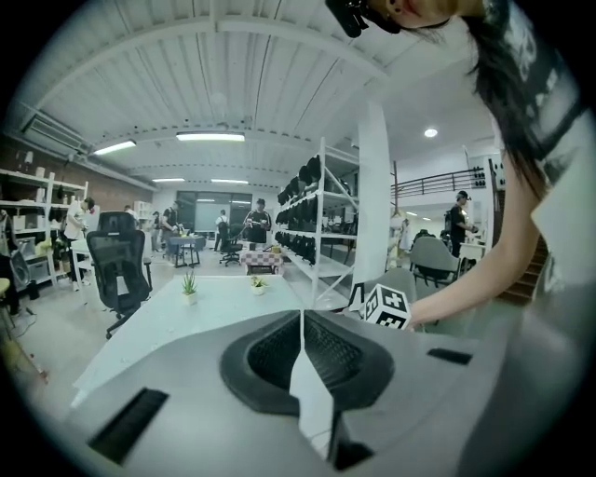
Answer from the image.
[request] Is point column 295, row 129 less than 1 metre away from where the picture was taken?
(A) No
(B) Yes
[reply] A
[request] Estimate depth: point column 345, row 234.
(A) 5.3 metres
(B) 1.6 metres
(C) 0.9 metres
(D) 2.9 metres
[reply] B
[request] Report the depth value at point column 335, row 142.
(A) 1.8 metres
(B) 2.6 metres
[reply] B
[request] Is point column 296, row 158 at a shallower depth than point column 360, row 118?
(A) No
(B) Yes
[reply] A
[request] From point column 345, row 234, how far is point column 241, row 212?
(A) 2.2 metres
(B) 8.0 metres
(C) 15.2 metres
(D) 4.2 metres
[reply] D
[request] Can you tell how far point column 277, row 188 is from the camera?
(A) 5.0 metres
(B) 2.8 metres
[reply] A
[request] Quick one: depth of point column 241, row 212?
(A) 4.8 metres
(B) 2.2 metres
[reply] A
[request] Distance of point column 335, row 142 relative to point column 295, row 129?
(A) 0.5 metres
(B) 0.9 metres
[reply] B
